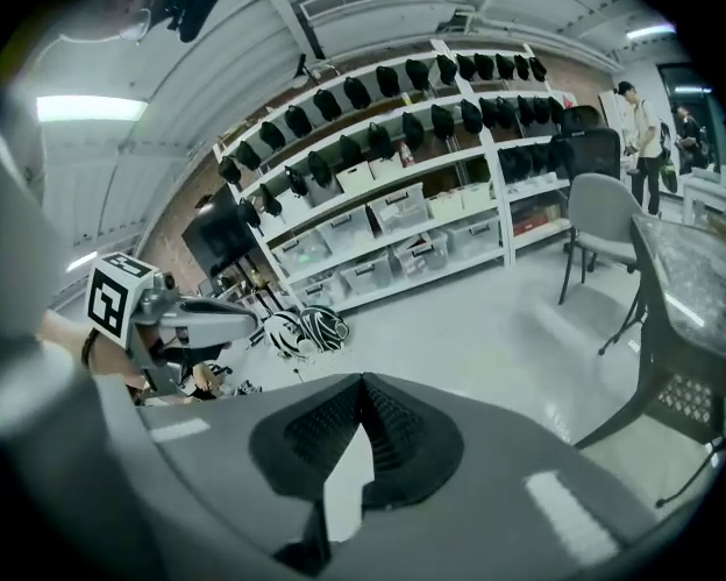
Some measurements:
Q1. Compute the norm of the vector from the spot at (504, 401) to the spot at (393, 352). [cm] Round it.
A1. 70 centimetres

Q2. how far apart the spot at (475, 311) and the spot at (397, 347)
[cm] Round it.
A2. 60 centimetres

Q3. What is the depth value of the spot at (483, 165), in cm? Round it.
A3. 124 centimetres

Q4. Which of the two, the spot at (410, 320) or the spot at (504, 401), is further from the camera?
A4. the spot at (410, 320)

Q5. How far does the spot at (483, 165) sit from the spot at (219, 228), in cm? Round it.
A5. 270 centimetres

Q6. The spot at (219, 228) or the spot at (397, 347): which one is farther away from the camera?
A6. the spot at (219, 228)

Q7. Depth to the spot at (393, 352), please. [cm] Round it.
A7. 113 centimetres

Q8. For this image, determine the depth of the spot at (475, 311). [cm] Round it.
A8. 109 centimetres

